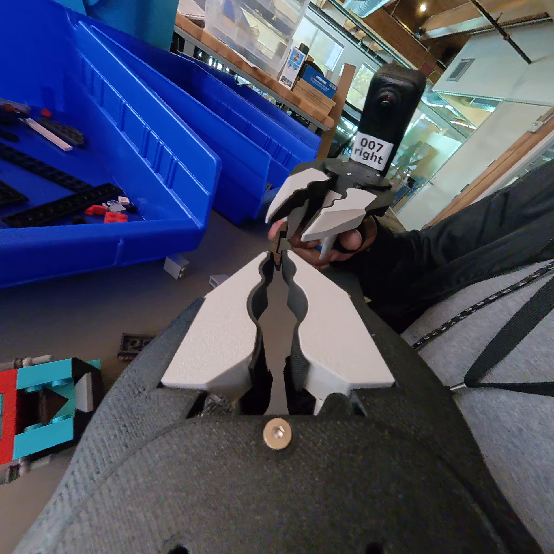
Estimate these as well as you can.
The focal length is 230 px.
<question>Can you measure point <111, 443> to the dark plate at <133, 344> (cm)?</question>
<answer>Straight line: 11.5 centimeters.</answer>
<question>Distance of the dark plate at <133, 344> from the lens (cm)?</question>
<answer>I'd estimate 15.2 centimeters.</answer>
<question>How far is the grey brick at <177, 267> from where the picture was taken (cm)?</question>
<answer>I'd say 20.2 centimeters.</answer>
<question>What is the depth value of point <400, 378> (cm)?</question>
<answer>6.5 centimeters.</answer>
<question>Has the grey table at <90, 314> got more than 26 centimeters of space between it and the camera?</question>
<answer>no</answer>
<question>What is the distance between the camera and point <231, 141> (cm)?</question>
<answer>It's roughly 25.6 centimeters from the lens.</answer>
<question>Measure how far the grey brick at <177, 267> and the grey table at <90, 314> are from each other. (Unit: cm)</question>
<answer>They're about 6.9 centimeters apart.</answer>
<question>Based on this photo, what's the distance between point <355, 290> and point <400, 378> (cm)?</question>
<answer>About 32.0 centimeters apart.</answer>
